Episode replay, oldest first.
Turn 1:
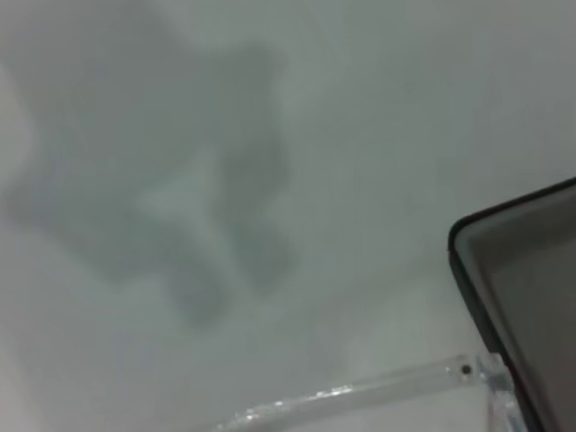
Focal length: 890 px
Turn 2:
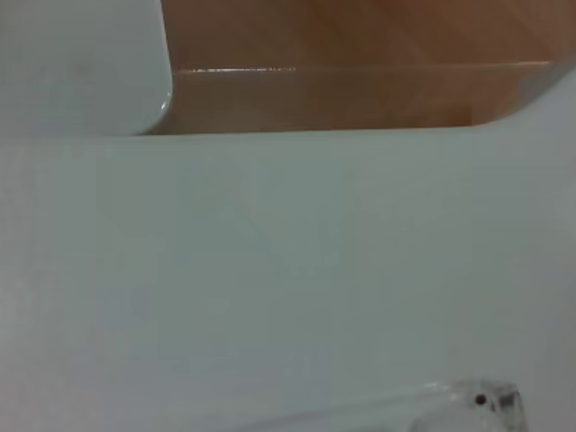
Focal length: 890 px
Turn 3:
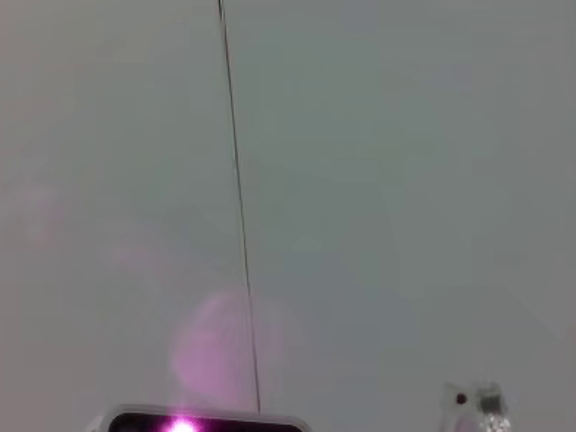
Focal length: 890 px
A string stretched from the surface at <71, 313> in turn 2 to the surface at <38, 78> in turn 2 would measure 37.8cm.
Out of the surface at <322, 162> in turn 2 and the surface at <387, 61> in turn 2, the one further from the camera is the surface at <387, 61> in turn 2.
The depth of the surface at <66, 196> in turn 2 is 16.8cm.
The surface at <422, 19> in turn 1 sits 27.5cm from the camera.
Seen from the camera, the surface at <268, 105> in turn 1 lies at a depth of 26.9cm.
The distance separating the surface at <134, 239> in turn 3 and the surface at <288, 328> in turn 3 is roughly 14.3cm.
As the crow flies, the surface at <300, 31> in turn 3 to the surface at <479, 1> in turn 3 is 15.5cm.
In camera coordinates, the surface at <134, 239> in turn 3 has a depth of 71.4cm.
